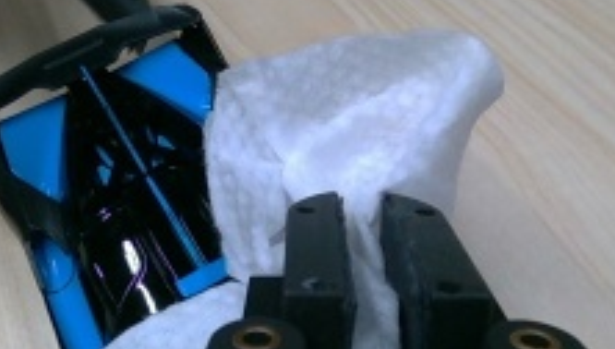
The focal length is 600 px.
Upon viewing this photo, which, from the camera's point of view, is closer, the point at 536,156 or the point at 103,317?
the point at 103,317

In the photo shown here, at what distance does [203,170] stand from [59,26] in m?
0.12

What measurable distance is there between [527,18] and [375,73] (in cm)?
10.6

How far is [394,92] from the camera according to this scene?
113mm

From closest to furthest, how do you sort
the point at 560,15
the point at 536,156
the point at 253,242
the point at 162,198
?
the point at 253,242 → the point at 162,198 → the point at 536,156 → the point at 560,15

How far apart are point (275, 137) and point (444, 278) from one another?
1.99 inches

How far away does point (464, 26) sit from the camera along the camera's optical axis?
19.7cm

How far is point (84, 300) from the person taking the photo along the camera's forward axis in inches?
4.57

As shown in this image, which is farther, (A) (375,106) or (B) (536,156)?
(B) (536,156)

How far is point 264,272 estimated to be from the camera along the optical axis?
0.10 m

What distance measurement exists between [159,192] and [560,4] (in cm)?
14.6

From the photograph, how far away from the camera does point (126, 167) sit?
0.14 m

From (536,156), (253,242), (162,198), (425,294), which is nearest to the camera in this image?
(425,294)

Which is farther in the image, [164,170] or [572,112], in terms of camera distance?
[572,112]

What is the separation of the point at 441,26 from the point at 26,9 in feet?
0.51

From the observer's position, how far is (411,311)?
7.6cm

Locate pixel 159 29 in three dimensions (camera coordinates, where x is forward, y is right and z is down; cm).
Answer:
(16.1, -3.9, -3.9)

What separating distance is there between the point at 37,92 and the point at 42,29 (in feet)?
0.26

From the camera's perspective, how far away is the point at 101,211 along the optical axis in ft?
0.45

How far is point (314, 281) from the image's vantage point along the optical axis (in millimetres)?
74

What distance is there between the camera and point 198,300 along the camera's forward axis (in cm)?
9.5

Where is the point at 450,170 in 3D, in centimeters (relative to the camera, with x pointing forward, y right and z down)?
(11.2, 2.6, -0.1)

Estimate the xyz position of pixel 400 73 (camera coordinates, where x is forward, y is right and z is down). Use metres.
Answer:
(0.113, 0.017, -0.019)
